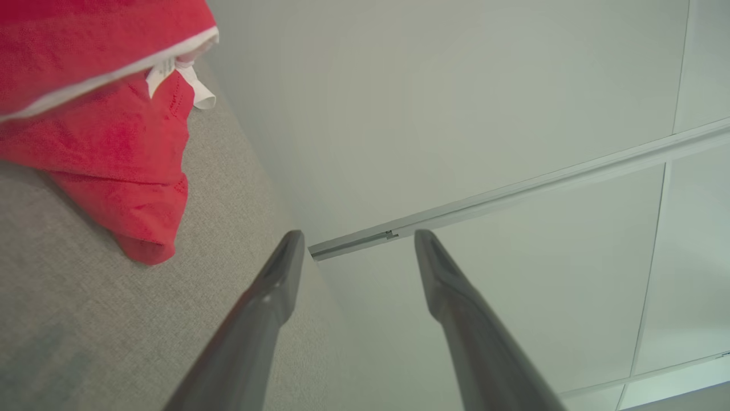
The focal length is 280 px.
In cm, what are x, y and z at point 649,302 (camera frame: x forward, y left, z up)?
(66.9, -71.8, -25.3)

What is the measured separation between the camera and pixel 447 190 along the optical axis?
604 mm

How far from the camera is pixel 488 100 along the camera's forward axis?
19.94 inches

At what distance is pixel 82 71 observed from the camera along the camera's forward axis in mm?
96

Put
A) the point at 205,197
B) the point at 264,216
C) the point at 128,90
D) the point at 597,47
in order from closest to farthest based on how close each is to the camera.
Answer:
the point at 128,90 → the point at 205,197 → the point at 264,216 → the point at 597,47

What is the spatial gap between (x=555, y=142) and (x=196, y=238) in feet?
1.969

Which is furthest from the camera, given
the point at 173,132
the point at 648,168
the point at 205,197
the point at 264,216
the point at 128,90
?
the point at 648,168

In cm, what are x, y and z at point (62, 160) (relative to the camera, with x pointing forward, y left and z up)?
(12.5, 14.0, 1.9)

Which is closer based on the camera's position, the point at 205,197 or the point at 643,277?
the point at 205,197

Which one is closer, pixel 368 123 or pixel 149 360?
pixel 149 360

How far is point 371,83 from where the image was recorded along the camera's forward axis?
50.3cm

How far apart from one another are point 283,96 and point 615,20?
1.894ft

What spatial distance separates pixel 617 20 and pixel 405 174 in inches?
17.17

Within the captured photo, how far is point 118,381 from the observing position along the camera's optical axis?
0.140 m

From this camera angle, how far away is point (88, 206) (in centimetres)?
14.2

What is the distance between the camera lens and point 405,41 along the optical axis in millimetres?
472

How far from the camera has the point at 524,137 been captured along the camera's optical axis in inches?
20.90

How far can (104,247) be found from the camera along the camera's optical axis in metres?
0.155

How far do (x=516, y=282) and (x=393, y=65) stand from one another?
1.920 feet

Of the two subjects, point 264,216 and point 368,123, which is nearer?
point 264,216

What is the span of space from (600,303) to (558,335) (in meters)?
0.146

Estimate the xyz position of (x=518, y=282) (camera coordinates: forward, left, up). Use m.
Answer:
(0.694, -0.385, -0.203)

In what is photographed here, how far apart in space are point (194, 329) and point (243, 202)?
0.142 metres
